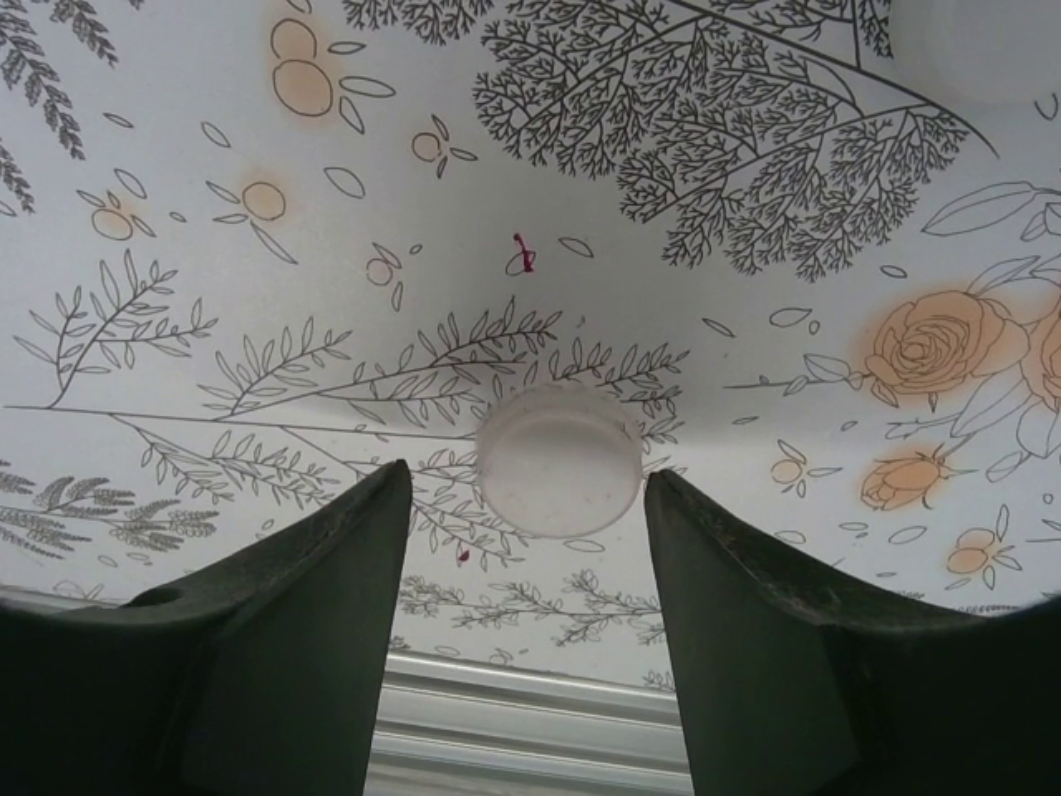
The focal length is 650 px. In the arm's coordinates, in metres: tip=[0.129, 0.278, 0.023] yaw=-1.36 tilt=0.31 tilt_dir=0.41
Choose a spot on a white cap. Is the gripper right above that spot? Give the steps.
White cap: at (559, 458)
Spot straight below the gripper: (527, 470)
Gap right in the image ≈ 0.008 m
Gap up in the image ≈ 0.003 m
Image right, in the arm's axes = (cos(yaw), sin(yaw)) = (cos(-1.36), sin(-1.36)) = (0.209, -0.978)
Image up, in the arm's axes = (-sin(yaw), cos(yaw)) = (0.978, 0.209)
Move = gap right × image right + gap up × image up = 0.008 × (0.209, -0.978) + 0.003 × (0.978, 0.209) = (0.005, -0.007) m
Goal = tip + move = (0.129, 0.278) + (0.005, -0.007) = (0.134, 0.271) m
Distance to move = √(0.005² + (-0.007)²) = 0.009 m
Lined up (within 0.02 m)? 0.009 < 0.02, so yes
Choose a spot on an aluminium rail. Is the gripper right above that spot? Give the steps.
Aluminium rail: at (531, 705)
Spot straight below the gripper: (527, 470)
Gap right in the image ≈ 0.001 m
Gap up in the image ≈ -0.116 m
Image right, in the arm's axes = (cos(yaw), sin(yaw)) = (cos(-1.36), sin(-1.36)) = (0.209, -0.978)
Image up, in the arm's axes = (-sin(yaw), cos(yaw)) = (0.978, 0.209)
Move = gap right × image right + gap up × image up = 0.001 × (0.209, -0.978) + (-0.116) × (0.978, 0.209) = (-0.113, -0.025) m
Goal = tip + move = (0.129, 0.278) + (-0.113, -0.025) = (0.016, 0.253) m
Distance to move = √((-0.113)² + (-0.025)²) = 0.116 m
Lined up (within 0.02 m)? 0.116 ≥ 0.02, so no
